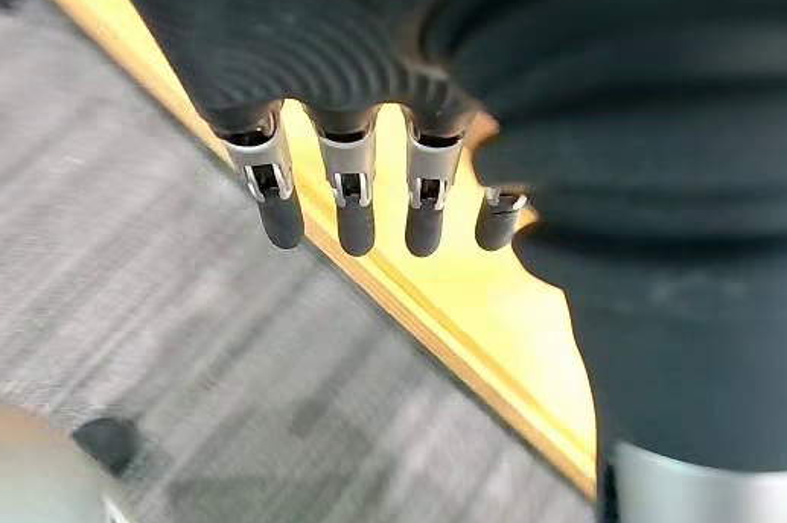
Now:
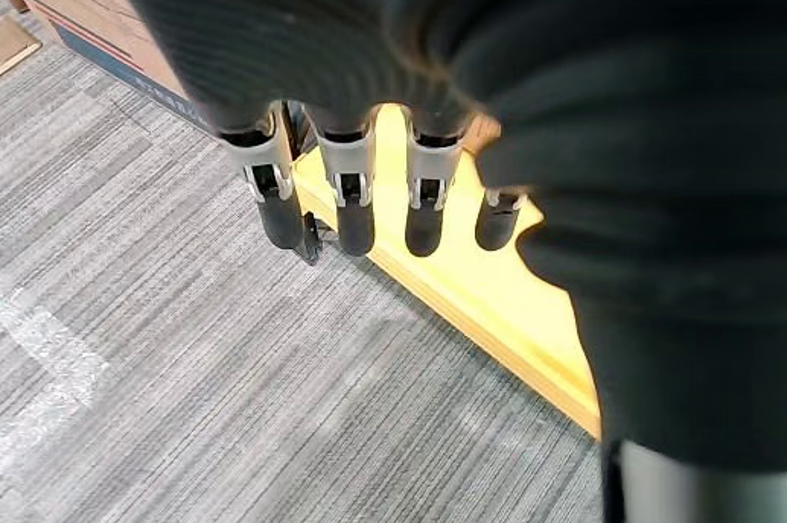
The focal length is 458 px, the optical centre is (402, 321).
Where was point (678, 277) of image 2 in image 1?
on the gripper
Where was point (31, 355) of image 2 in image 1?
out of view
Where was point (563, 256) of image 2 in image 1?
on the gripper
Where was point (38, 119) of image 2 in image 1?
out of view
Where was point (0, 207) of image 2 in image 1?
out of view
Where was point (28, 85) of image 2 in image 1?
out of view
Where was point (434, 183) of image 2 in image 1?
on the gripper
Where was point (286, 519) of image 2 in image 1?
out of view
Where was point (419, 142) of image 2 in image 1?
on the gripper
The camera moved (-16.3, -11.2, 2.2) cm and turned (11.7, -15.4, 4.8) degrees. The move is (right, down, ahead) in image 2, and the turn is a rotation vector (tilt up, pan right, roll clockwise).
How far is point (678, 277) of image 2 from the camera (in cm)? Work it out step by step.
In image 1: it moves with the camera, so can't triangulate
Estimated depth: about 5.1 cm
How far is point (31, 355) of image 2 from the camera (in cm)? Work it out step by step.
In image 1: out of view, so can't triangulate
Estimated depth: about 60.8 cm
